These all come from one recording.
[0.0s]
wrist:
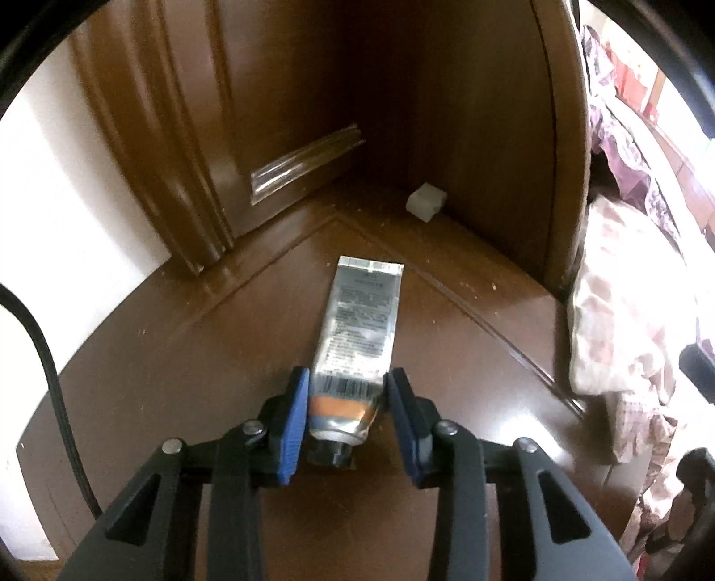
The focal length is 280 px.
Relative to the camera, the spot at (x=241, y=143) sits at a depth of 12.1 centimeters.
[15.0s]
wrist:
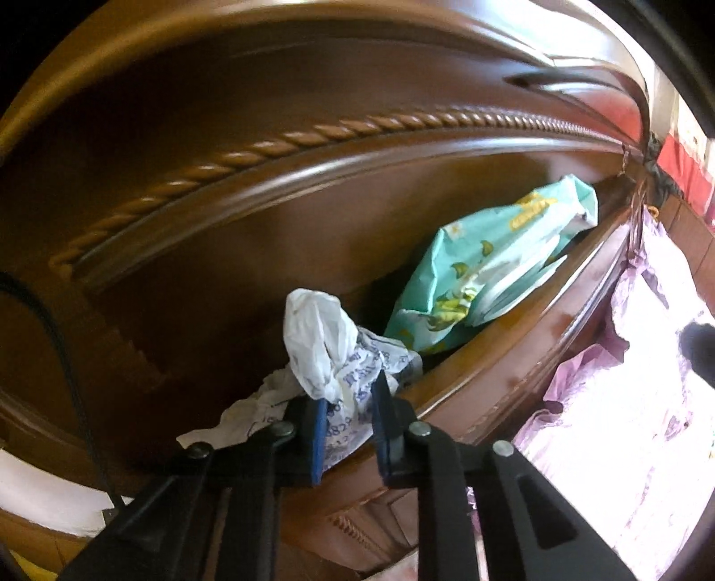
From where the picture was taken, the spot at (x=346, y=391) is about 10.5 centimeters away.
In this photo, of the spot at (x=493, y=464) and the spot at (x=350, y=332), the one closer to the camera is the spot at (x=493, y=464).
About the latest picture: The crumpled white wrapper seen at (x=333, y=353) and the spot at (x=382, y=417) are 3.1 centimeters apart.
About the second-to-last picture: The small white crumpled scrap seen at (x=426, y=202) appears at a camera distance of 18.5 centimeters.
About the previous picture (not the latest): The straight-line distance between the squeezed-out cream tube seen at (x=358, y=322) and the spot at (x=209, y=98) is 13.8 centimeters.
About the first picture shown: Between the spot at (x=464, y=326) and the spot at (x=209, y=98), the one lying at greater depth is the spot at (x=464, y=326).
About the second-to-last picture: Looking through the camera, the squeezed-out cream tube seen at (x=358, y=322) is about 14.4 centimeters away.
